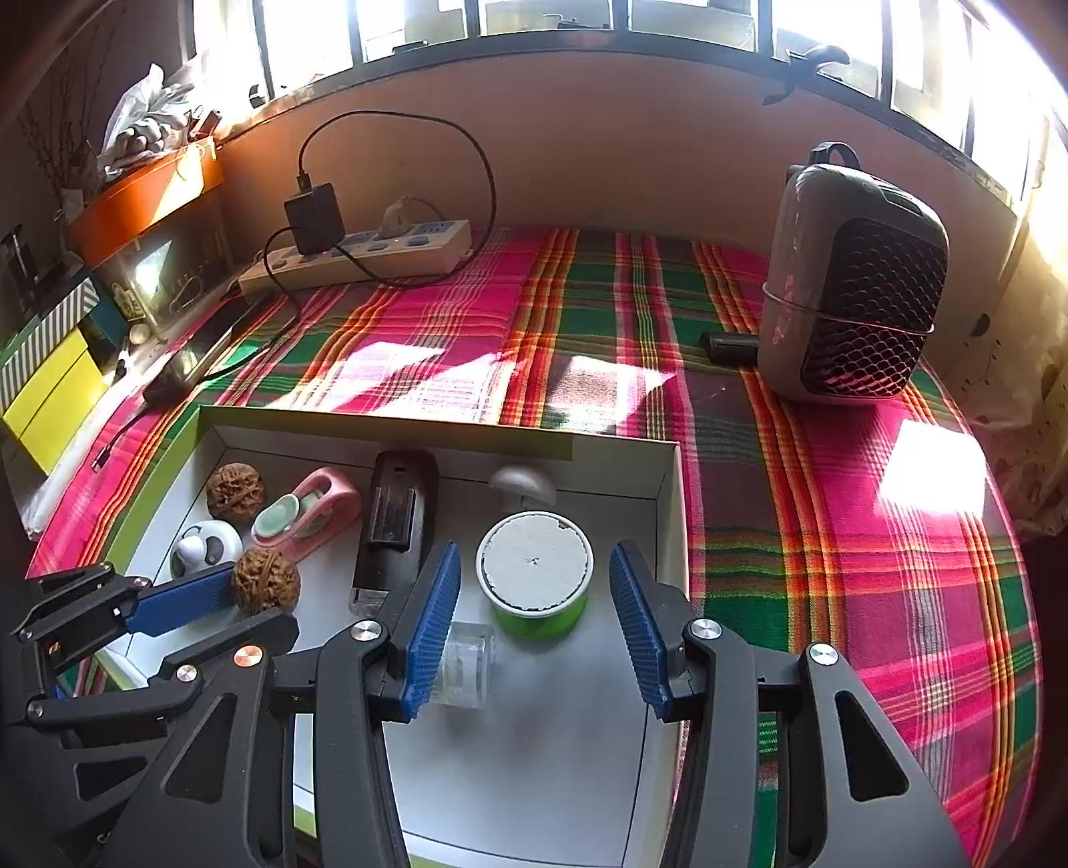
**What is the true 3D distance from the box at pixel (561, 772) to the white lid at pixel (535, 559)?**
0.07 metres.

**how wide the white lid at pixel (535, 559) is?**
0.03 metres.

**The box at pixel (561, 772) is how far from the camera?**
0.10 metres.

**Depth to the pink clip at pixel (342, 501), please.**
0.15 metres.

